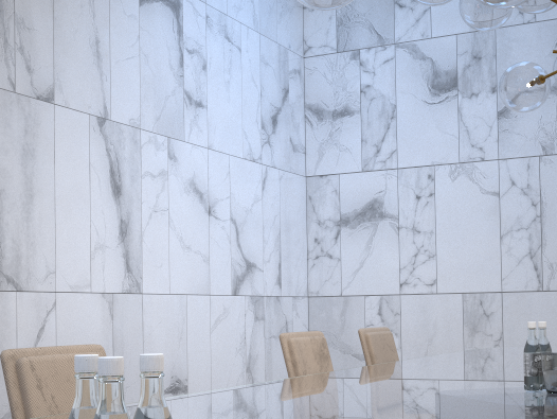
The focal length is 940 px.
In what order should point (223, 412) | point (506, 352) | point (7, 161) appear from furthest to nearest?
point (7, 161), point (506, 352), point (223, 412)

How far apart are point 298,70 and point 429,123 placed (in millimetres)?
1502

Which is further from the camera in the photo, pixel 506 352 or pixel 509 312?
pixel 509 312

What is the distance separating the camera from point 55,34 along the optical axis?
6361 millimetres

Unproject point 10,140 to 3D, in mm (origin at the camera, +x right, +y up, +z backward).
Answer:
(-1676, 428, -5876)

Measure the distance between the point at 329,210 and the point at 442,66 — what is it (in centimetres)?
180

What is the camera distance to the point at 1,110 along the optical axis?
229 inches

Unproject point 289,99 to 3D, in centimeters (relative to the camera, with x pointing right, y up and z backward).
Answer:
(11, 111, -962)

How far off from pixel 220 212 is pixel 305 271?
1.80m

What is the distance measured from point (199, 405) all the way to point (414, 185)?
6.96 meters

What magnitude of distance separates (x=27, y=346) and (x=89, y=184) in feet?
4.21

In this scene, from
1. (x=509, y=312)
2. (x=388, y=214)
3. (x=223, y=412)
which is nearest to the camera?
(x=223, y=412)

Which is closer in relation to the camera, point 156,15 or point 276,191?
point 156,15

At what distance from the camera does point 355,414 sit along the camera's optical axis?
2.30 m

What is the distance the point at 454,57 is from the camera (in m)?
9.26

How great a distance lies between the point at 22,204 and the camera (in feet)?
19.5

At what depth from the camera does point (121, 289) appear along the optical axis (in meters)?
6.81

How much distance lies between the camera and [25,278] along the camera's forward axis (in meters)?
5.90

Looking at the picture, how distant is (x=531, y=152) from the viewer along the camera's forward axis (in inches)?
348

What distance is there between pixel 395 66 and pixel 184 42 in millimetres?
2575

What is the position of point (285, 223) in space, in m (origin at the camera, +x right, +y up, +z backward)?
(0.07, -0.14, -9.34)

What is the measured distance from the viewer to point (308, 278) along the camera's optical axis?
31.9ft

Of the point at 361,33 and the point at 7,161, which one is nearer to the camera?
the point at 7,161
